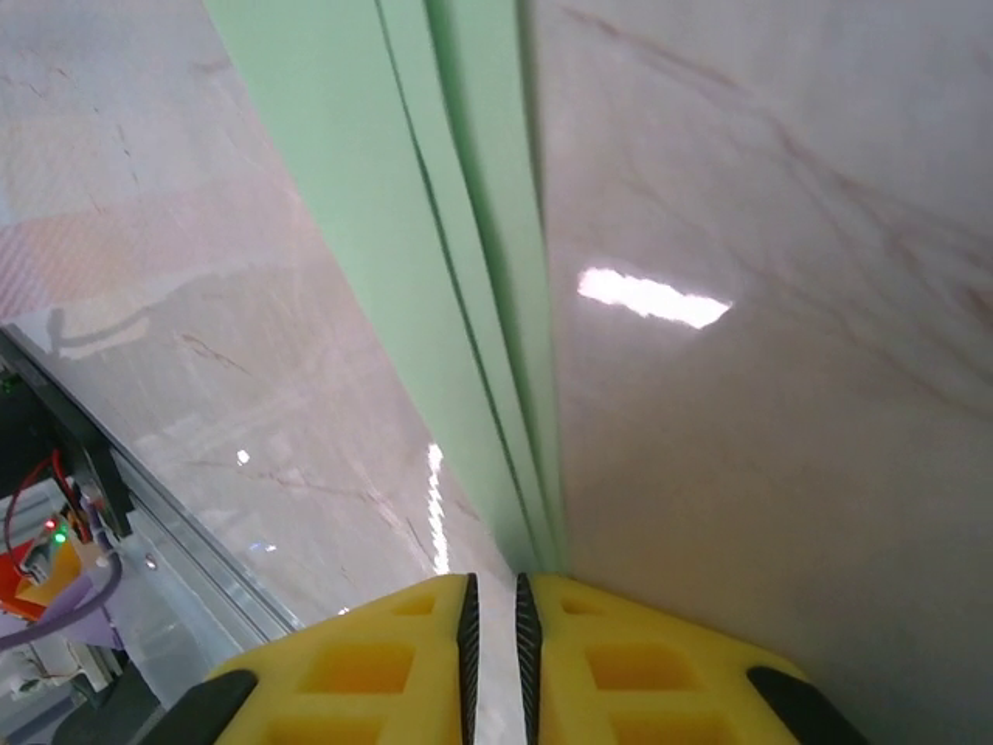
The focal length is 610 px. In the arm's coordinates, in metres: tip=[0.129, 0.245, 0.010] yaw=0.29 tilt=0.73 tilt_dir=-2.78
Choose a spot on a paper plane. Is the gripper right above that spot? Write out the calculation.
Paper plane: at (449, 233)
Going straight down, the gripper lands at: (521, 583)
Offset right in the picture ≈ -0.011 m
Offset up in the picture ≈ 0.054 m
Picture right, in the arm's axes = (cos(yaw), sin(yaw)) = (cos(0.29), sin(0.29)) = (0.958, 0.286)
Picture up, in the arm's axes = (-sin(yaw), cos(yaw)) = (-0.286, 0.958)
Move = offset right × picture right + offset up × picture up = -0.011 × (0.958, 0.286) + 0.054 × (-0.286, 0.958) = (-0.026, 0.049) m
Target = tip + move = (0.129, 0.245) + (-0.026, 0.049) = (0.103, 0.294) m
Distance to move = √((-0.026)² + 0.049²) = 0.055 m
Lined up (within 0.02 m)? 0.055 ≥ 0.02, so no
